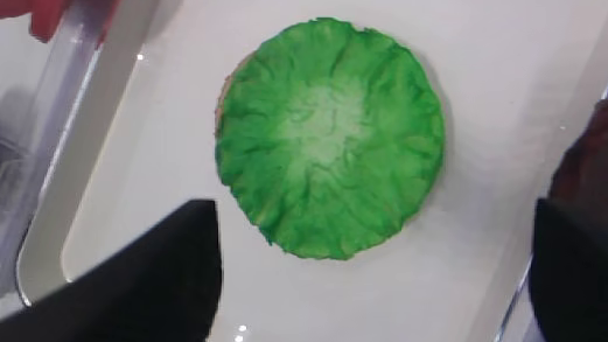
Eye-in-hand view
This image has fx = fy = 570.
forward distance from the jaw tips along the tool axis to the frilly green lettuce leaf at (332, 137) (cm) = 16
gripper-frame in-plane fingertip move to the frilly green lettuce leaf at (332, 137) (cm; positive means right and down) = -2, 5
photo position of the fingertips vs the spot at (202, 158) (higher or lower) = lower
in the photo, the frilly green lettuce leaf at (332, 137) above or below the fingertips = above
